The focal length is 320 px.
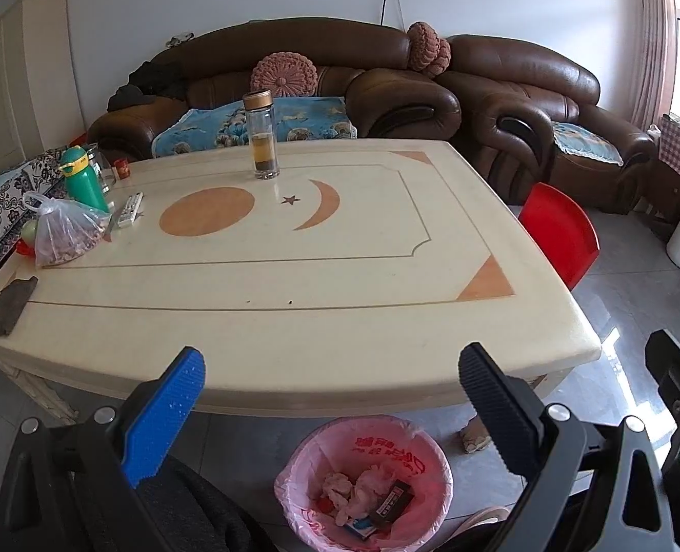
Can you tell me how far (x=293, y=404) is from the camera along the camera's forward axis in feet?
1.084

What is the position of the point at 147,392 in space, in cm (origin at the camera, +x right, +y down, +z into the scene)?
(-5.8, 3.6, 7.9)

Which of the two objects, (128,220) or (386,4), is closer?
(128,220)

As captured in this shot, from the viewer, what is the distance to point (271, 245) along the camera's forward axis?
0.507m

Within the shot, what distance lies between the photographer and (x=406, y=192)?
63.3 cm

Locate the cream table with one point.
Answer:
(283, 259)

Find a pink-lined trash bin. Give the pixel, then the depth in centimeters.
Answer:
[365, 488], 51.9 centimeters

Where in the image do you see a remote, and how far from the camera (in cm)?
[130,208], 58.9 cm

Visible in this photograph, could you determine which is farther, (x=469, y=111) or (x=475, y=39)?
(x=475, y=39)

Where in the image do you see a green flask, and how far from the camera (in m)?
[81, 177], 0.487 m

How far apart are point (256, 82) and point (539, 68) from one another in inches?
71.13

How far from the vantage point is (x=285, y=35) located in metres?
1.403

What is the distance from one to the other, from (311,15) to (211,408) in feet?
6.969

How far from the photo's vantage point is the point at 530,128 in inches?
46.76

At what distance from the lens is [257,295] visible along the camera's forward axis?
0.422 metres

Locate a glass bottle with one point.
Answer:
[261,136]

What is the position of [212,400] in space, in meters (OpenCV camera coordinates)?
(-0.148, 0.146, 0.326)

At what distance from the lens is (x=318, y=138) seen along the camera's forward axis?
1.203 meters

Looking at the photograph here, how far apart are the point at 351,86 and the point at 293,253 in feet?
4.335

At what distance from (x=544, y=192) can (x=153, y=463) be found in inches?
33.96

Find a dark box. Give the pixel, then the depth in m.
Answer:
[390,495], 0.510 m

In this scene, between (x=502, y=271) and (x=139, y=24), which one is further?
(x=139, y=24)

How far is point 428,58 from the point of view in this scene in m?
1.480
